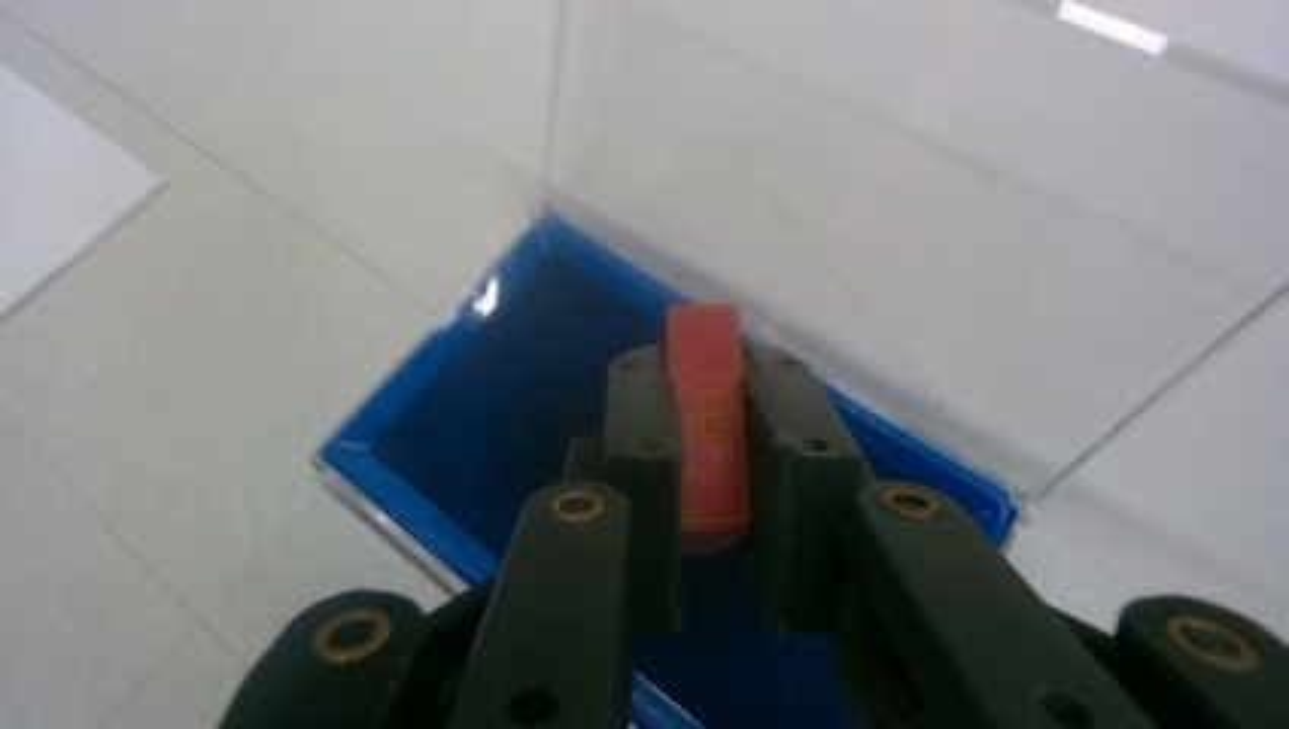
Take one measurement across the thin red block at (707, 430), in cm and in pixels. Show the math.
True size ≈ 3.8 cm
Endpoints: (703, 304), (712, 549)
Apparent size = √((712 - 703)² + (549 - 304)²) = 245 px
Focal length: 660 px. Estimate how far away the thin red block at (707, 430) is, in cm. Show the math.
Distance from the camera = focal length · true size / apparent size = 660 · 3.8 / 245 = 10.2 cm
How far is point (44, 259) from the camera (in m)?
0.20
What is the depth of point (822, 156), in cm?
20.0
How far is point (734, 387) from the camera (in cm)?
9.6
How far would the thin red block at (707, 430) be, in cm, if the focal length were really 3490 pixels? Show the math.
Distance from the camera = focal length · true size / apparent size = 3490 · 3.8 / 245 = 54.1 cm
